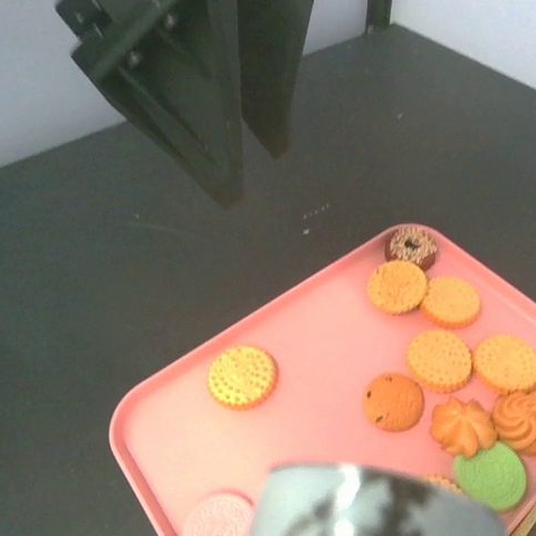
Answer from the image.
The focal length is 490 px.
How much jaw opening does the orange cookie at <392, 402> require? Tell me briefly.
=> Maybe 1.6 inches.
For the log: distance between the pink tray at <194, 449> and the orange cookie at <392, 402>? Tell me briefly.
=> approx 5.2 inches
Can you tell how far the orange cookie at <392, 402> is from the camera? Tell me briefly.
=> About 12.8 inches from the camera.
